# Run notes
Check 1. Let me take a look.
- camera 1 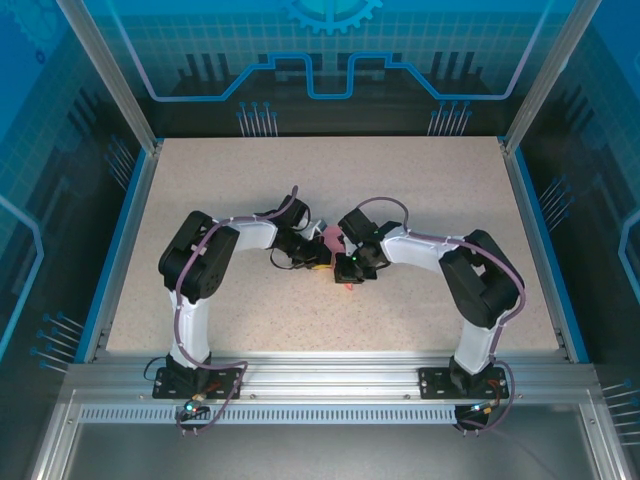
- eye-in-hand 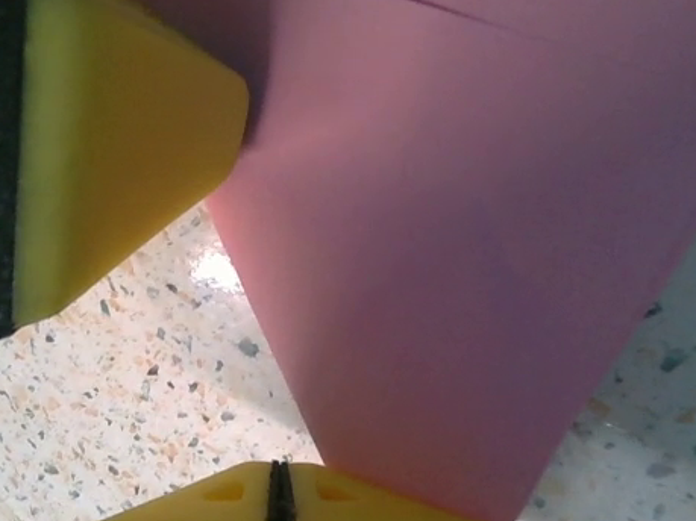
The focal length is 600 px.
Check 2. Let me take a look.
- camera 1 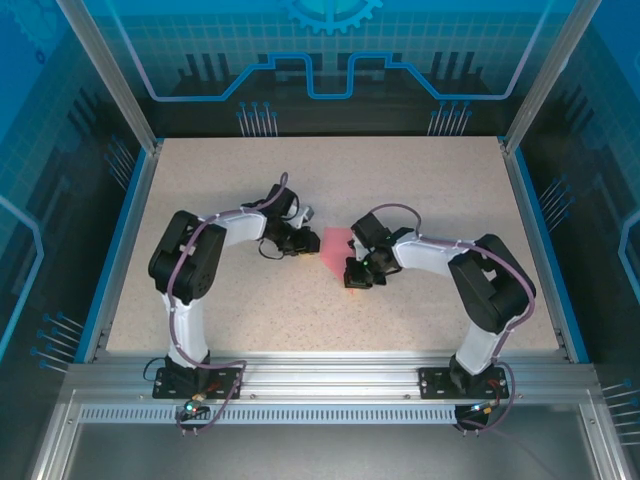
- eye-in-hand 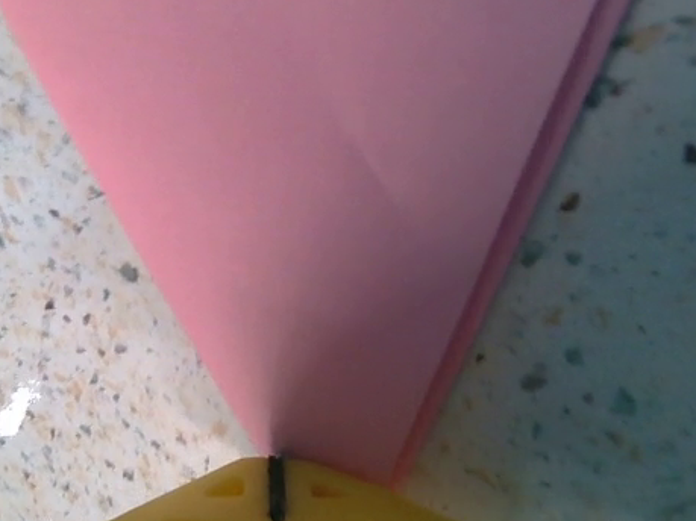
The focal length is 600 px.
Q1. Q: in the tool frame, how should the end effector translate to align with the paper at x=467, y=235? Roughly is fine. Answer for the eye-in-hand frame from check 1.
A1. 2 centimetres right and 4 centimetres up

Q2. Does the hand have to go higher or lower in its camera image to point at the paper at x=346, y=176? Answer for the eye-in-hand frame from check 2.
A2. up

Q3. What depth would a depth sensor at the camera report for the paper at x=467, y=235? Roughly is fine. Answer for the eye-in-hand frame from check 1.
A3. 8 centimetres

